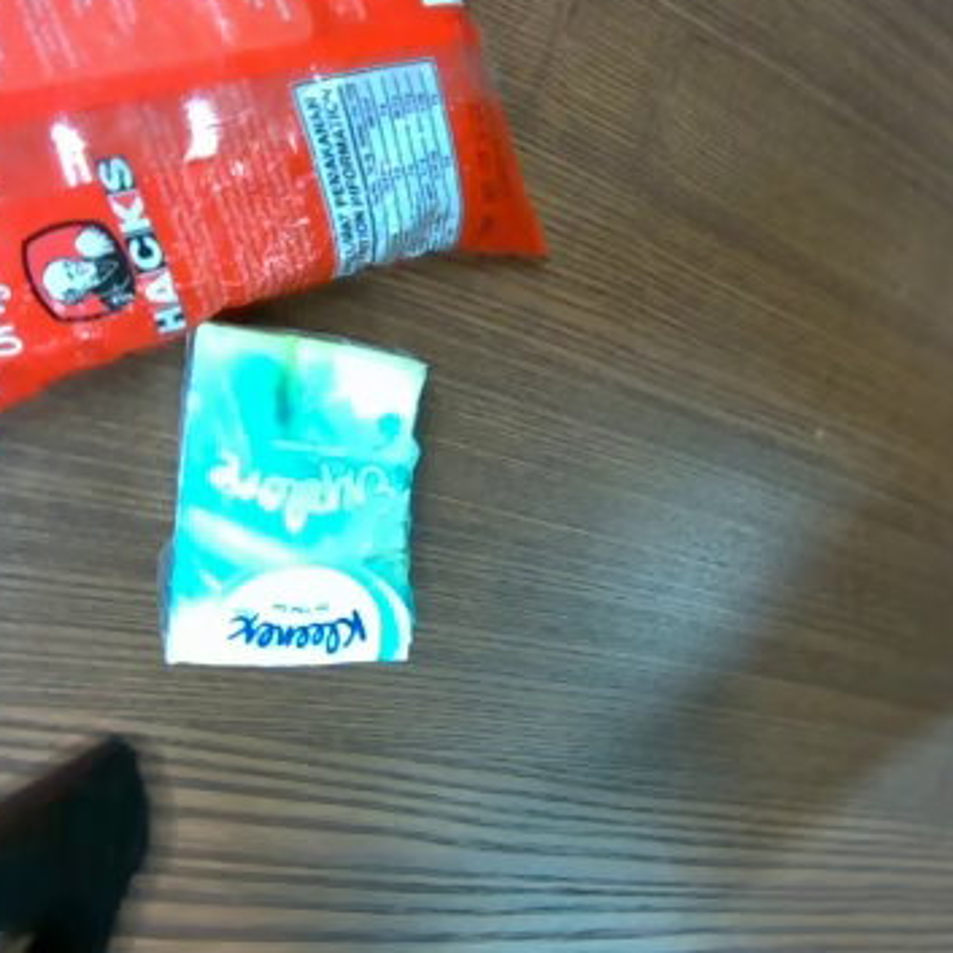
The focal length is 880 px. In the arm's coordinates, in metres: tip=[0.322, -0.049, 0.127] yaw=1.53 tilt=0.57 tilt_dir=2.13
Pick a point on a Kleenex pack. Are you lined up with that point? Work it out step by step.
Kleenex pack: at (298, 495)
Where the gripper would land: (326, 557)
Gap right in the picture ≈ -0.006 m
Gap up in the picture ≈ 0.014 m
Picture right, in the arm's axes = (cos(yaw), sin(yaw)) = (cos(1.53), sin(1.53)) = (0.041, 0.999)
Picture up, in the arm's axes = (-sin(yaw), cos(yaw)) = (-0.999, 0.041)
Move = gap right · picture right + gap up · picture up = -0.006 · (0.041, 0.999) + 0.014 · (-0.999, 0.041) = (-0.014, -0.005) m
New position = tip + move = (0.322, -0.049) + (-0.014, -0.005) = (0.308, -0.054) m
Distance to move = √((-0.014)² + (-0.005)²) = 0.015 m
Lined up (within 0.02 m)? 0.015 < 0.02, so yes
